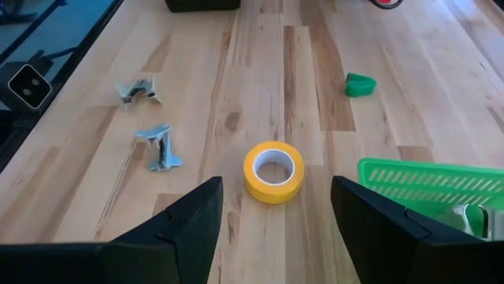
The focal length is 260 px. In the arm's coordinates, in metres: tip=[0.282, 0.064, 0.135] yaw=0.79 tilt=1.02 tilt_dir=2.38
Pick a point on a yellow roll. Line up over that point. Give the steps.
Yellow roll: pixel (273, 171)
Where the gripper would land: (276, 265)
Gap right in the picture: about 0.002 m
Gap up in the picture: about 0.095 m
Picture right, in the arm's axes = (cos(yaw), sin(yaw)) = (cos(0.79), sin(0.79)) = (0.704, 0.710)
Picture up, in the arm's axes = (-sin(yaw), cos(yaw)) = (-0.710, 0.704)
Move = gap right * picture right + gap up * picture up = 0.002 * (0.704, 0.710) + 0.095 * (-0.710, 0.704) = (-0.066, 0.068) m
Goal = tip + move = (0.282, 0.064) + (-0.066, 0.068) = (0.216, 0.132) m
Length of the move = sqrt((-0.066)^2 + 0.068^2) = 0.095 m
Lined up before the move (within 0.02 m)? 0.095 >= 0.02, so no
